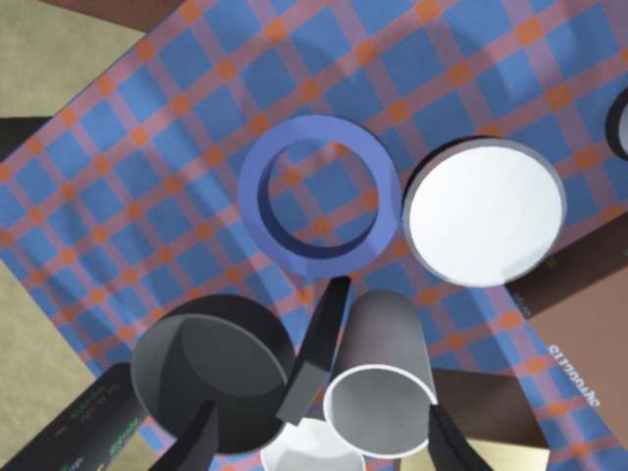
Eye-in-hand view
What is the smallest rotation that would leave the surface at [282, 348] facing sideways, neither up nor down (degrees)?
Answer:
4°
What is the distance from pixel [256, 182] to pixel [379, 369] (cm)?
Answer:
15 centimetres
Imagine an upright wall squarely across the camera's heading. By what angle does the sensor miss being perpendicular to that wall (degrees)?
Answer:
21°
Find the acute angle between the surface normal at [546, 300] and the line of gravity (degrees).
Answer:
90°
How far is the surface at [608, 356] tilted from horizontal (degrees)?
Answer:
0°
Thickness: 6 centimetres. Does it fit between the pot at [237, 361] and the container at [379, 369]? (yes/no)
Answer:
no
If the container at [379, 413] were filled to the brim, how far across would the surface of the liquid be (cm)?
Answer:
5 centimetres
